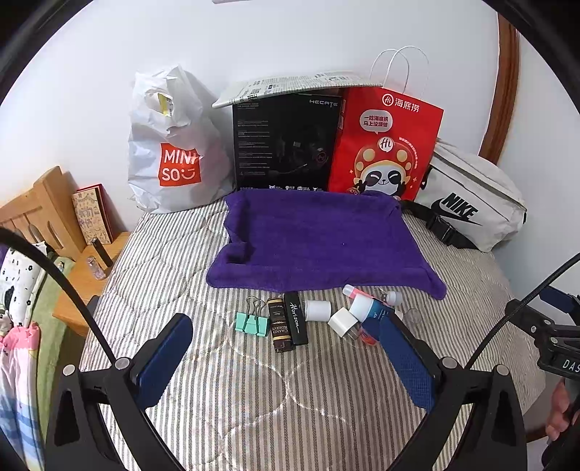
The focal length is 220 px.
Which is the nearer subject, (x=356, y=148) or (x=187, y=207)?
(x=356, y=148)

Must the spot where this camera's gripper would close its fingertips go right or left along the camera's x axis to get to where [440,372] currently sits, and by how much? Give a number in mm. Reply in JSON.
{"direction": "right", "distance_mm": 57}

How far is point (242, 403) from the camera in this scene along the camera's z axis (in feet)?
0.695

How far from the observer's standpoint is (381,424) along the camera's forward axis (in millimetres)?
192

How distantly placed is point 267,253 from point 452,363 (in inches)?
12.95

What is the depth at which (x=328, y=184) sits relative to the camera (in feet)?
1.604

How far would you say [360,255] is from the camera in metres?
0.380

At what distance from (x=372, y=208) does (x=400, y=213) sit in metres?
0.065

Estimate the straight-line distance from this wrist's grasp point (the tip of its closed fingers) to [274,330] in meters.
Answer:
0.161

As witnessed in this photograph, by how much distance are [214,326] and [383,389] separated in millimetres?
241

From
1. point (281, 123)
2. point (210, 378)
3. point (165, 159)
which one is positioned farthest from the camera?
point (281, 123)

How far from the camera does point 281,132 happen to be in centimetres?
39.6

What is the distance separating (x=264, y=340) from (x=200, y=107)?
390 millimetres

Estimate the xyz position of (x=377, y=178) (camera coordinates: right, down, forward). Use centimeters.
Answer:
(20.3, -16.3, 44.9)

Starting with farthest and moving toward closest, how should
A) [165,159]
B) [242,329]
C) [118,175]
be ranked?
[118,175], [165,159], [242,329]

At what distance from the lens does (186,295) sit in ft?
1.029

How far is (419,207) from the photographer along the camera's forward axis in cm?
47.6

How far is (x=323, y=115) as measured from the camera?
0.370 meters

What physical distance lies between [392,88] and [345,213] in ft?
1.102

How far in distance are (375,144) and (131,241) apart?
54.7 cm

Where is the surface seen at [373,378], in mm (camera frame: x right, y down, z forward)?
(113, 163, 237)

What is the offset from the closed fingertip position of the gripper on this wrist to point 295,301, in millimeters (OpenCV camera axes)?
(13, 35, 176)

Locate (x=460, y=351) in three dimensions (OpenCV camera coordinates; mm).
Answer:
(280, 162, 248)

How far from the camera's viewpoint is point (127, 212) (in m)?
0.617

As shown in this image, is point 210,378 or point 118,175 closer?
point 210,378

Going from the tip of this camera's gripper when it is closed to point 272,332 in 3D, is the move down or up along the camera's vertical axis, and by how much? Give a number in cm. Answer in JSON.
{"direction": "down", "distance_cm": 7.0}

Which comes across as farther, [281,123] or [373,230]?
[373,230]
